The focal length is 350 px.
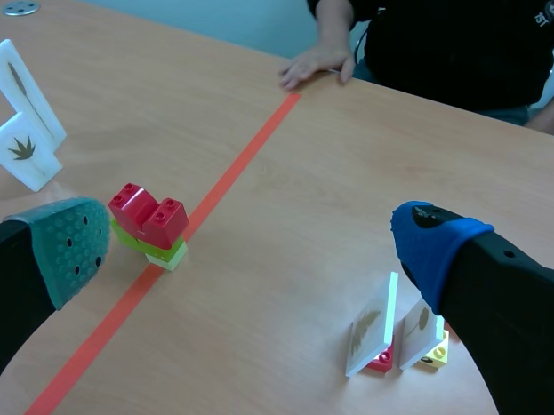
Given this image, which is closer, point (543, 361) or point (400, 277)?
point (543, 361)

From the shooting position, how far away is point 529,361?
6.5 cm

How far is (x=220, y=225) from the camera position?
0.436 meters

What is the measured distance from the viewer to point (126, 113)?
22.11 inches

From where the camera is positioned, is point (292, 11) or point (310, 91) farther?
point (292, 11)

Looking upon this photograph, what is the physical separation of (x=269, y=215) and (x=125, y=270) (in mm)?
181

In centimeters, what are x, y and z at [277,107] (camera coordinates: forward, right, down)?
(58.3, 0.0, -16.9)

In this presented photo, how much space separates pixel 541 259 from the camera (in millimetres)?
415

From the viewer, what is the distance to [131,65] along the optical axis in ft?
2.117

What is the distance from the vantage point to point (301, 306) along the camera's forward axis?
376 millimetres

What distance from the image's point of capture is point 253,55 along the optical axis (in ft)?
2.231

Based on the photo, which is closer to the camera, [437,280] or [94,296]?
[437,280]

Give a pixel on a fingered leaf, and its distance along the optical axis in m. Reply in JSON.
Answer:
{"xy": [20, 149], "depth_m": 0.415}

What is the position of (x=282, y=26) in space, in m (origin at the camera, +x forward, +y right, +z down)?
(1.069, 0.016, -0.563)

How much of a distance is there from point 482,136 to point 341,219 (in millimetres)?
301

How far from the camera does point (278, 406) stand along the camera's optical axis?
0.317 metres

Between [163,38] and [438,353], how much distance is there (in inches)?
28.72

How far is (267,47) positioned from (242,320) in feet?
3.278
